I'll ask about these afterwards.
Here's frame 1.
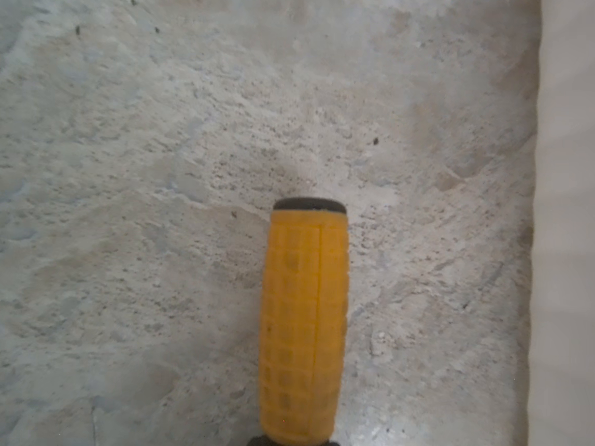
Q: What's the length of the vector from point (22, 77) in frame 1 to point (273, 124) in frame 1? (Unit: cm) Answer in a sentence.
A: Point (22, 77) in frame 1 and point (273, 124) in frame 1 sit about 6.9 cm from each other.
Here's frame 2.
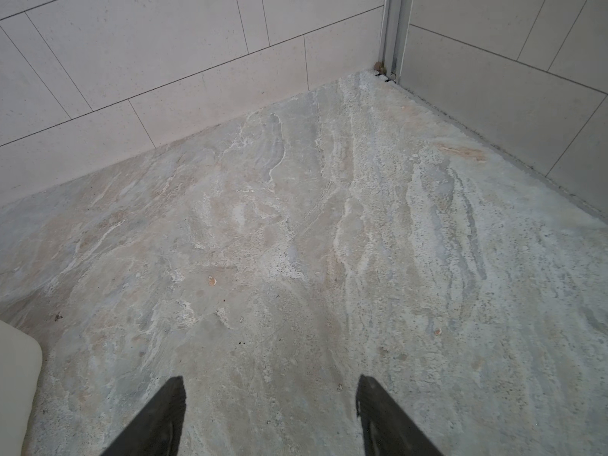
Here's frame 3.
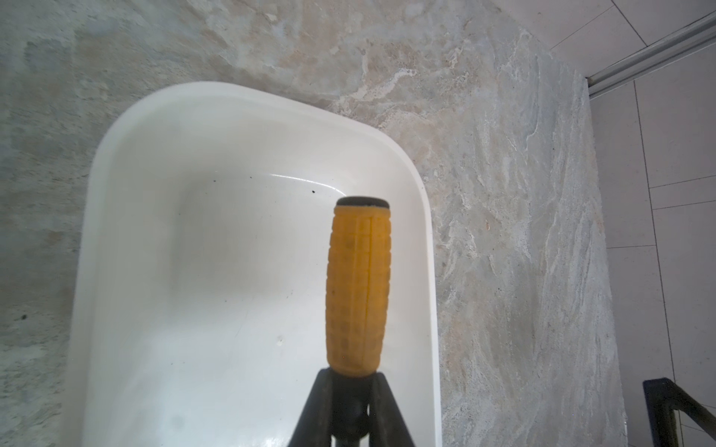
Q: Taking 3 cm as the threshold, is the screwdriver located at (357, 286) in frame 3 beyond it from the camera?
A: Yes
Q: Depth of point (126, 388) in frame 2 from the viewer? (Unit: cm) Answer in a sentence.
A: The camera is separated from point (126, 388) in frame 2 by 19.2 cm.
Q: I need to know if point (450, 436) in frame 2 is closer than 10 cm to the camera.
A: No
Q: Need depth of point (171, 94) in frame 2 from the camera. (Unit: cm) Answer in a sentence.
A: Point (171, 94) in frame 2 appears at a camera distance of 41.5 cm.
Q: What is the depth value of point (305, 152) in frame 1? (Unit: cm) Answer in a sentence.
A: The distance from the camera to point (305, 152) in frame 1 is 10.9 cm.
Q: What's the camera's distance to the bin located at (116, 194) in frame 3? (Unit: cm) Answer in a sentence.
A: Measured from the camera, the bin located at (116, 194) in frame 3 is 9.6 cm away.
